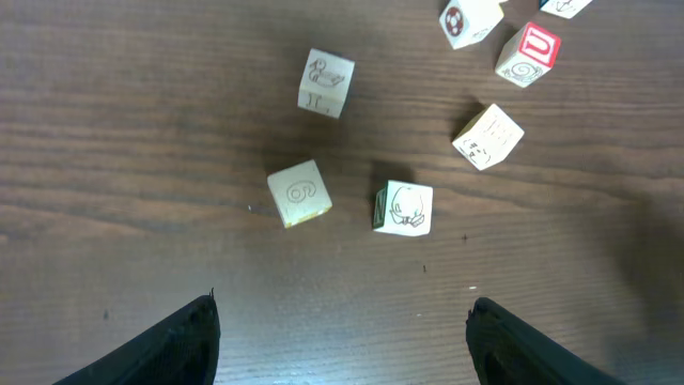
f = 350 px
Seen from the camera, which direction should I sweep my arm to get from the pale block located at (x=530, y=49) over to the inked block located at (x=402, y=218): right or left?
(A) right
(B) left
-> B
After rotating this photo by 360 degrees, is the inked block located at (x=402, y=218) to the left or right of the pale block located at (x=530, y=49)?
(A) left
(B) right
-> A
